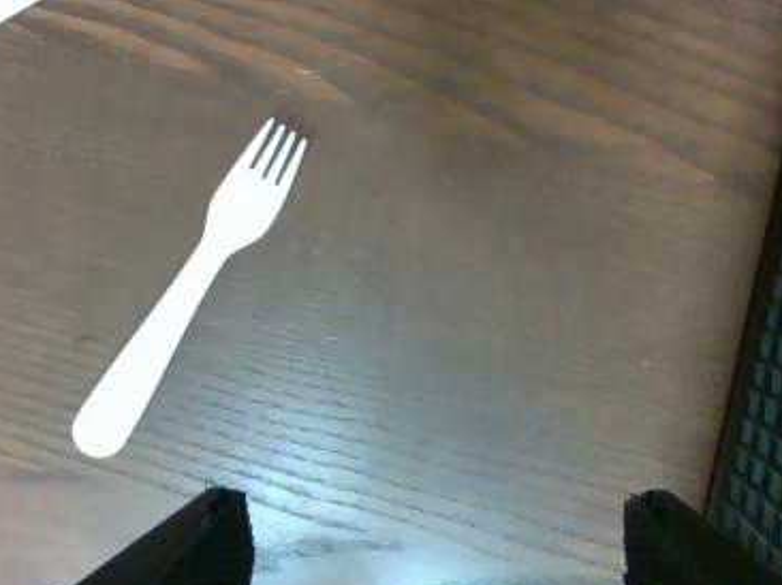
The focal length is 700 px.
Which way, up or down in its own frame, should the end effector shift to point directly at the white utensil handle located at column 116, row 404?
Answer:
down
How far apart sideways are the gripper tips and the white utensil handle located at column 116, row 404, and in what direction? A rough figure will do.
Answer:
left by 13 centimeters
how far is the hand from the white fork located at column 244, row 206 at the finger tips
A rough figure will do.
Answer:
22 centimeters
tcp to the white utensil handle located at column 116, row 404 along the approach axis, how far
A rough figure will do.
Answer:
17 centimeters
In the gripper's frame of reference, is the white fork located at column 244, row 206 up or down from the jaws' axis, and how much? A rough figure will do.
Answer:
down by 3 centimeters
